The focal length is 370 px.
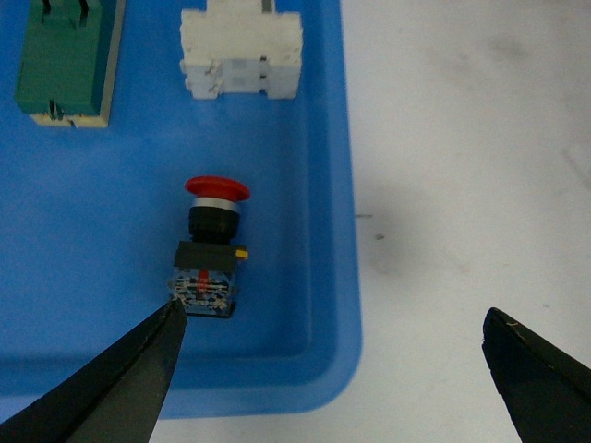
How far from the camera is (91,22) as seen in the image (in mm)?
227

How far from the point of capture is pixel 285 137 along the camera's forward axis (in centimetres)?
25.3

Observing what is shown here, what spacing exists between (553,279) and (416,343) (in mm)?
111

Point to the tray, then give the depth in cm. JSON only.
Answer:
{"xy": [346, 232], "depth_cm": 21.4}

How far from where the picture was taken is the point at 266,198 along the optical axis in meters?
0.24

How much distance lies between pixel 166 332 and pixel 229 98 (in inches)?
8.02

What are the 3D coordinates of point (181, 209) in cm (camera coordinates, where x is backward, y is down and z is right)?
(-23.2, -1.1, -7.1)

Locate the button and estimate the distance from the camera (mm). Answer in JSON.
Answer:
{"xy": [211, 250], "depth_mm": 197}

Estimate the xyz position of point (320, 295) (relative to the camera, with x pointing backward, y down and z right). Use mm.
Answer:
(-215, 40, 15)

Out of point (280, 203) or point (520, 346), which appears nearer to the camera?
point (520, 346)

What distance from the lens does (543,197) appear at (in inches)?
10.53

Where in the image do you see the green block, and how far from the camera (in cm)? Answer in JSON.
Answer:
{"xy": [65, 65], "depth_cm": 21.9}

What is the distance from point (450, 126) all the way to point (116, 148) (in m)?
0.24

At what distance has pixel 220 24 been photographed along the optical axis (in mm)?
230

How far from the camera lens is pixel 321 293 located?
0.21m

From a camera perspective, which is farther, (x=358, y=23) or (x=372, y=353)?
(x=358, y=23)

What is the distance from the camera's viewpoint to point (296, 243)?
0.766 ft

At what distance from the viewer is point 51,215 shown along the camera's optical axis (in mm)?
224

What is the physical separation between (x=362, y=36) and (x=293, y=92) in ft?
0.28

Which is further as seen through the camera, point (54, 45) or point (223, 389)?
point (54, 45)
